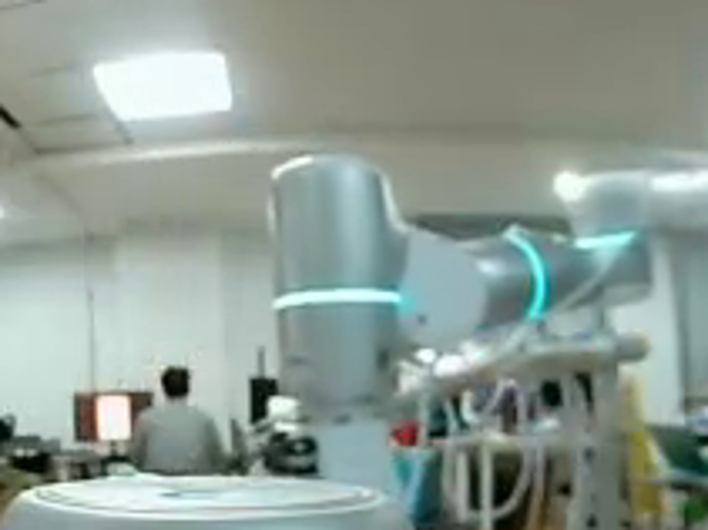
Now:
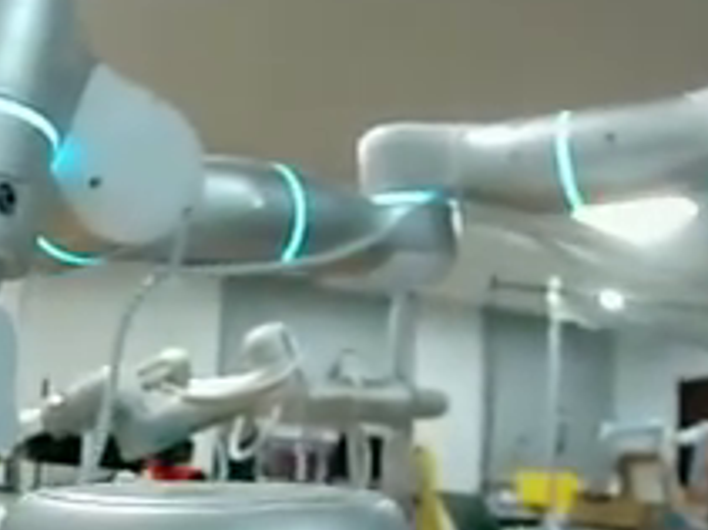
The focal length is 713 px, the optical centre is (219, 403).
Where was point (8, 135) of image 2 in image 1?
[377, 315]
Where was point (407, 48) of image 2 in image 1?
out of view
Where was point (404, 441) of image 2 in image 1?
[612, 383]
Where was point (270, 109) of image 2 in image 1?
[436, 68]
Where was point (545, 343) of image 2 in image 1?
out of view
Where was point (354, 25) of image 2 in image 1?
out of view
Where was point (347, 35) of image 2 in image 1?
out of view
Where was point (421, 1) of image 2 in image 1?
out of view
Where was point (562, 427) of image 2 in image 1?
out of view
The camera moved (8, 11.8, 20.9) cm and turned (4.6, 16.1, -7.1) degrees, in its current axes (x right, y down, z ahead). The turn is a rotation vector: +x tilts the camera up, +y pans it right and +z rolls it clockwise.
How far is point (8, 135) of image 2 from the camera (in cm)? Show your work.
Match in image 1: (377, 315)
Lens distortion: too large to triangulate
Depth ~ 33.2 cm
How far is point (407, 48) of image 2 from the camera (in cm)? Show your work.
Match in image 1: out of view, so can't triangulate
Depth ~ 253.6 cm
